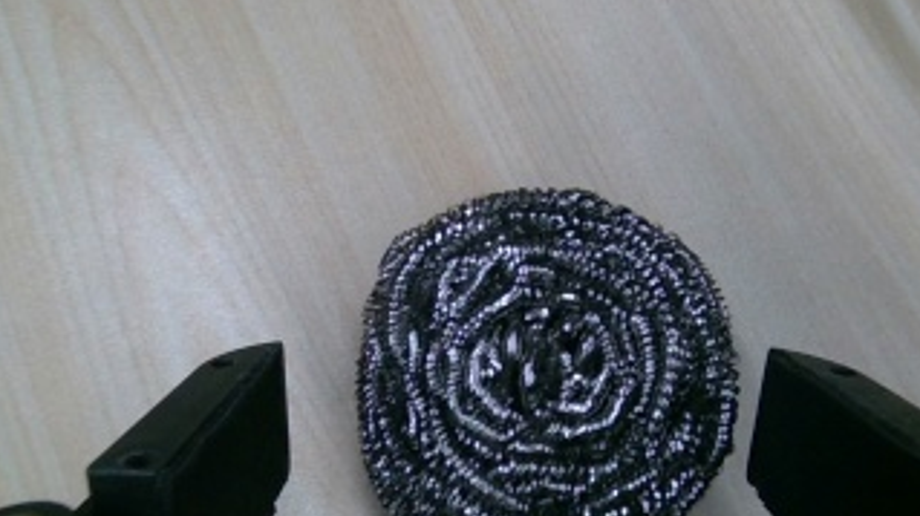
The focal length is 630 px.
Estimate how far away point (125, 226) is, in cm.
13.1
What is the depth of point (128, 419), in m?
0.127
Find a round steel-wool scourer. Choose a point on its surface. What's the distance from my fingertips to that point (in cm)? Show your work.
Where the fingertips would meet: at (506, 379), depth ≈ 11.2 cm
Round steel-wool scourer: at (549, 379), depth ≈ 8.4 cm
Forward = object depth − fingertip depth = 8.4 − 11.2 = -2.8 cm
Right of the fingertips ≈ 0.3 cm
Down from the fingertips ≈ -0.2 cm
Distance = √(forward² + right² + down²) = √((-2.8)² + 0.3² + (-0.2)²) = 2.8 cm
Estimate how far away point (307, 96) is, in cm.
13.2
